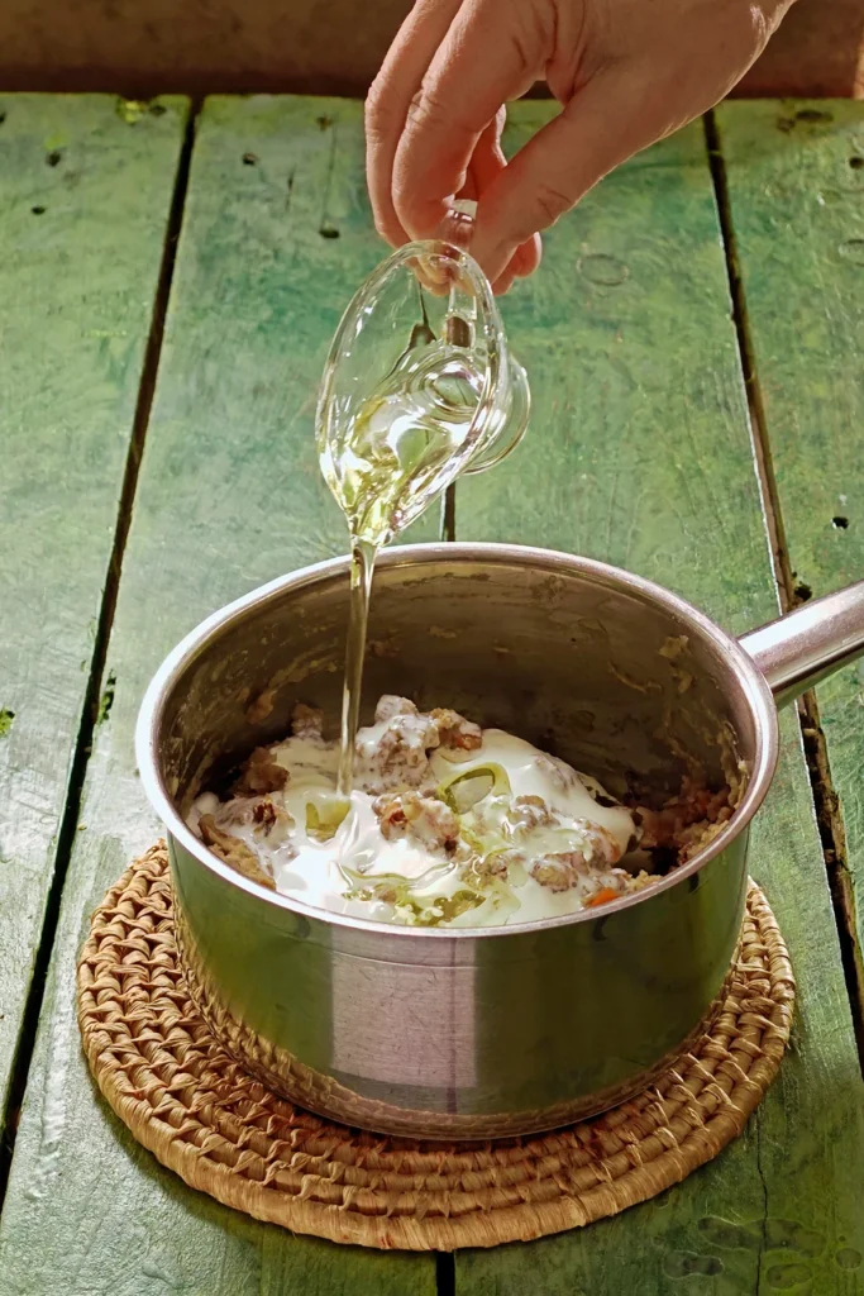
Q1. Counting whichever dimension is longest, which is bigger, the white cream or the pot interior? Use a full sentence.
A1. Size-wise, of the white cream and the pot interior, the bigger one is the pot interior.

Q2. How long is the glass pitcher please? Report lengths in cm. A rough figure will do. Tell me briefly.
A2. The estimated length of the glass pitcher is 10 centimetres.

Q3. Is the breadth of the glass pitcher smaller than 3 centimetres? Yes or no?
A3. no

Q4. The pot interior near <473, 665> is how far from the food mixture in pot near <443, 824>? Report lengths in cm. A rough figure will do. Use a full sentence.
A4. The 3D distance between the food mixture in pot near <443, 824> and the pot interior near <473, 665> comes to 7 centimetres.

